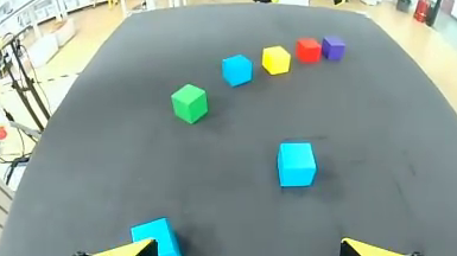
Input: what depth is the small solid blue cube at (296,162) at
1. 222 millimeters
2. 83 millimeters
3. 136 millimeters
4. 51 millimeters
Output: 1. 222 millimeters
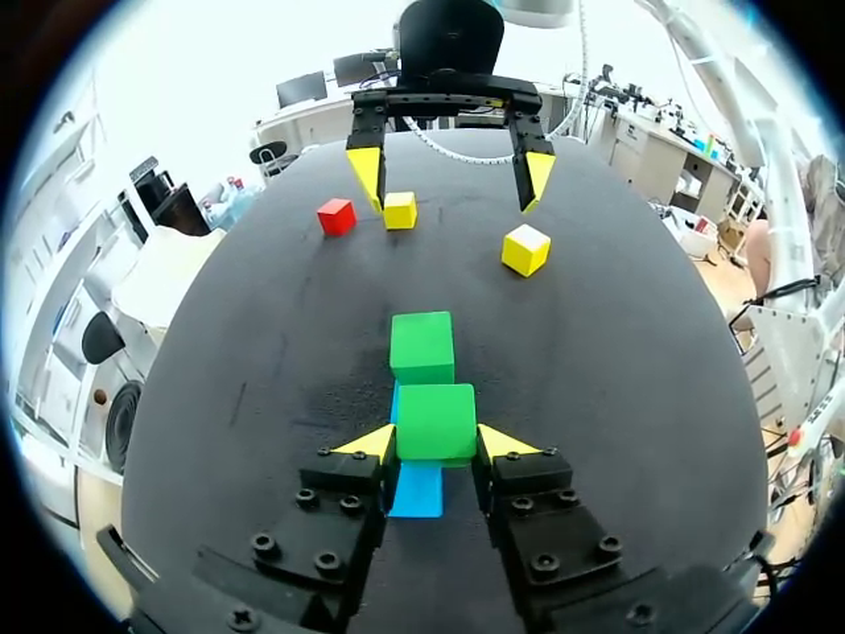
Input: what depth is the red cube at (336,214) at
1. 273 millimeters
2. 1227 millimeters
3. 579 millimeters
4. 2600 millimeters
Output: 1. 273 millimeters
